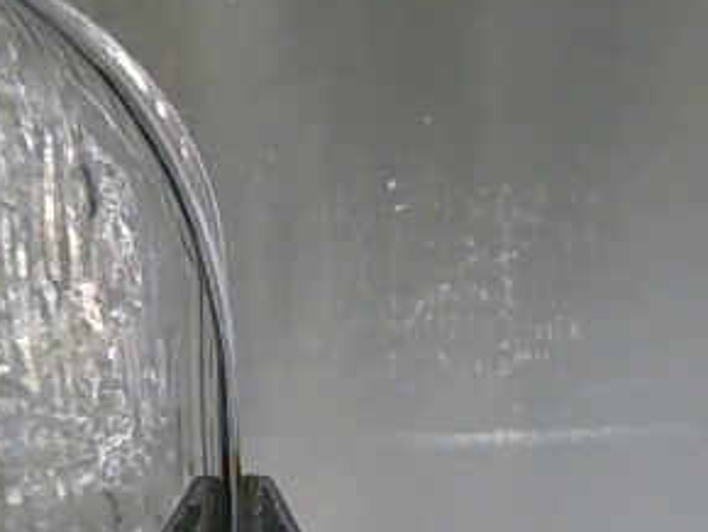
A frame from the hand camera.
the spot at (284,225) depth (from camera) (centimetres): 20.8
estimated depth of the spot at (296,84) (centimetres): 19.9
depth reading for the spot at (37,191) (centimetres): 19.6
